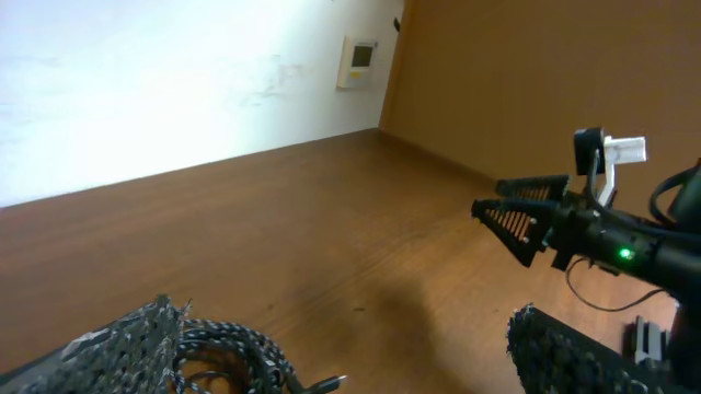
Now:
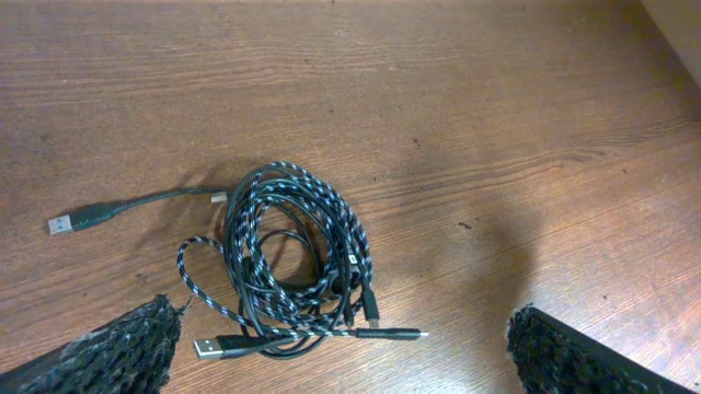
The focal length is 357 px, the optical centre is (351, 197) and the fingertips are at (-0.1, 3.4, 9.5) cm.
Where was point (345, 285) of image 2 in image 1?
[269, 387]
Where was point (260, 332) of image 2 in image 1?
out of view
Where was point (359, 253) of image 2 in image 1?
[275, 357]
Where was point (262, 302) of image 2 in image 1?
out of view
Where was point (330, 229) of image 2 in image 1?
[243, 351]
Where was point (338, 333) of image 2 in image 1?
out of view
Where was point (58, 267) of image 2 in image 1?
out of view
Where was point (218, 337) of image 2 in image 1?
out of view
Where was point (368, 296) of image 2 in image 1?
[295, 387]
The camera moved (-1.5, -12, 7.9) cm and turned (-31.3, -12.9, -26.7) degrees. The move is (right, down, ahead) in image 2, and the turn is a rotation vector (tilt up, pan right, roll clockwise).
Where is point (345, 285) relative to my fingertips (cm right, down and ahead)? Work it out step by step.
Match in image 1: (269, 387)
Lens distortion: small
Corrected for the turn = (269, 387) rotated by (31.3, 12.9, 26.7) degrees = (330, 148)
Parallax in y = 148 - 285 = -137 px
Pixels from centre = 148 - 197 = -49 px
Depth = (focal length · move down - pixels from centre · move ahead) / parallax = (357 · (-12) - (-49) · 7.9) / (-137) = (-4284 - (-387.1)) / (-137) = -3896.9 / (-137) = 28.4 cm
Right of the camera = (x - centre x) · depth / focal length = (345 - 351) · 28.4 / 357 = -0.5 cm
Down from the camera = (y - centre y) · depth / focal length = (285 - 197) · 28.4 / 357 = 7.0 cm
Offset = (right, down, depth) - fingertips = (-0.5, 7.0, 28.4) - (-0.1, 3.4, 9.5) = (-0.4, 3.6, 18.9) cm
Between the fingers? no
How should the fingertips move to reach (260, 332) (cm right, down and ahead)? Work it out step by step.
Match in image 1: out of view, so can't triangulate
Estimated depth ≈ 22.4 cm
Right of the camera = (x - centre x) · depth / focal length = (260 - 351) · 22.4 / 357 = -5.7 cm
Down from the camera = (y - centre y) · depth / focal length = (332 - 197) · 22.4 / 357 = 8.5 cm
Offset = (right, down, depth) - fingertips = (-5.7, 8.5, 22.4) - (-0.1, 3.4, 9.5) = (-5.6, 5.1, 12.9) cm
Between the fingers? no
